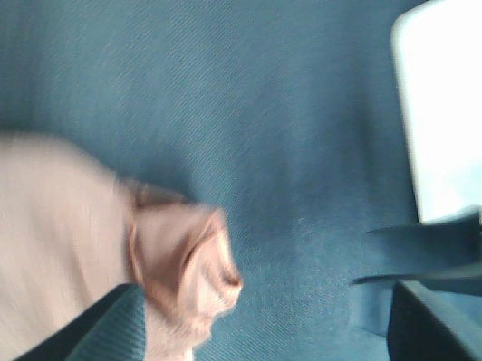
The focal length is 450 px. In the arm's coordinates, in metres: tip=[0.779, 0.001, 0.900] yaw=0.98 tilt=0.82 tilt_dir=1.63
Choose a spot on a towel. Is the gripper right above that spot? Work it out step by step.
Towel: at (70, 244)
Where the gripper would land: (65, 274)
Error right in the image ≈ 0.002 m
Error up in the image ≈ 0.016 m
Image right, in the arm's axes = (cos(yaw), sin(yaw)) = (cos(0.98), sin(0.98)) = (0.557, 0.830)
Image up, in the arm's axes = (-sin(yaw), cos(yaw)) = (-0.830, 0.557)
Move = error right × image right + error up × image up = 0.002 × (0.557, 0.830) + 0.016 × (-0.830, 0.557) = (-0.012, 0.011) m
Target = tip + move = (0.779, 0.001) + (-0.012, 0.011) = (0.767, 0.012) m
Length of the move = √((-0.012)² + 0.011²) = 0.016 m
Lined up (within 0.02 m)? 0.016 < 0.02, so yes
